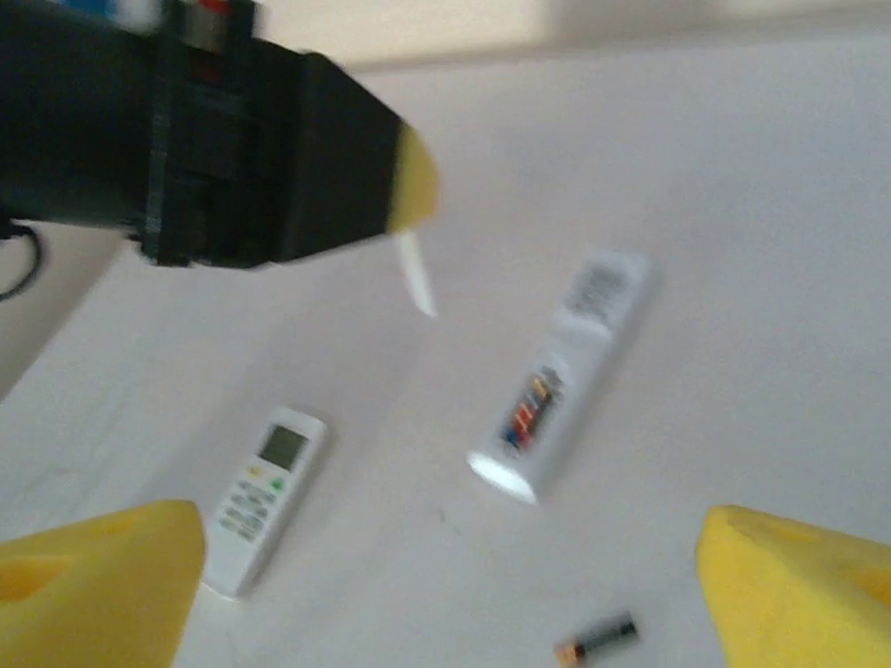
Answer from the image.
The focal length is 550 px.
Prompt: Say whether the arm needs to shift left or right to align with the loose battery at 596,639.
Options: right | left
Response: right

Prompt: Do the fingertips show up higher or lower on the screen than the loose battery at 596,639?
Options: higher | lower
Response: higher

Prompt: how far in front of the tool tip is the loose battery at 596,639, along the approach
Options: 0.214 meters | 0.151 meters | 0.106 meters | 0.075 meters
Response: 0.106 meters

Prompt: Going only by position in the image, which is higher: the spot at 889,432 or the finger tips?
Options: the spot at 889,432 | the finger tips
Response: the spot at 889,432

